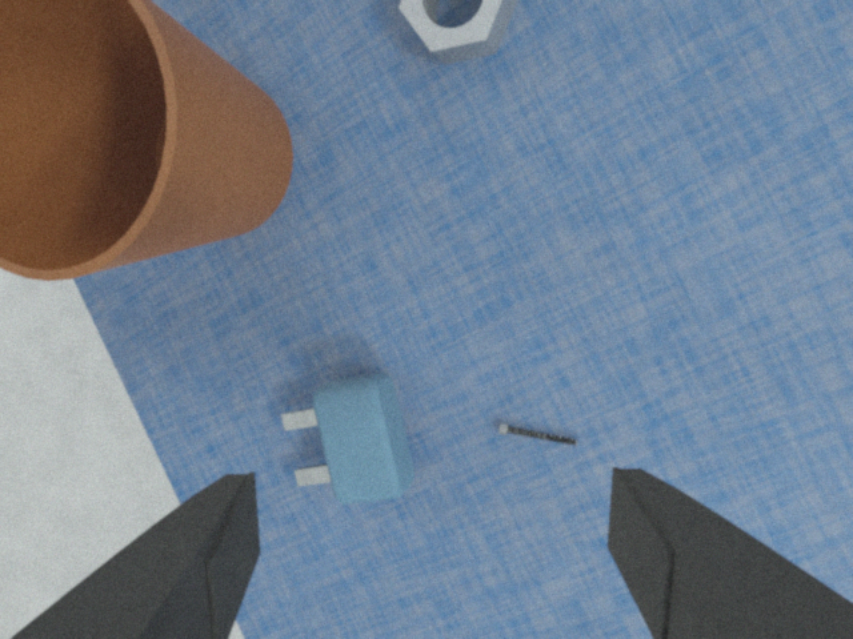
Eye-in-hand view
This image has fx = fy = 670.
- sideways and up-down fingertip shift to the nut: 0.5 inches right and 4.1 inches up
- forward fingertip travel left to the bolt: 3.9 inches
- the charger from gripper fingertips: 4.3 inches
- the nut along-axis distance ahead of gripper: 4.4 inches
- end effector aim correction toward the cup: 4.5 inches left and 2.9 inches up
